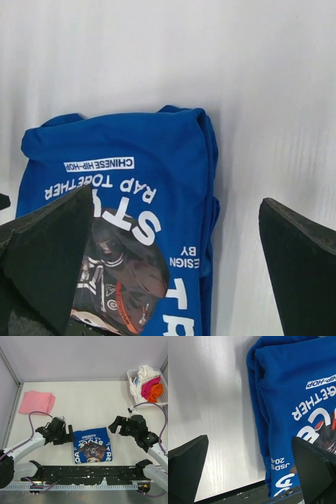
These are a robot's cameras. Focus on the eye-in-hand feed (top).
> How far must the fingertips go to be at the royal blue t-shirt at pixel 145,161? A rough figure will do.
6 inches
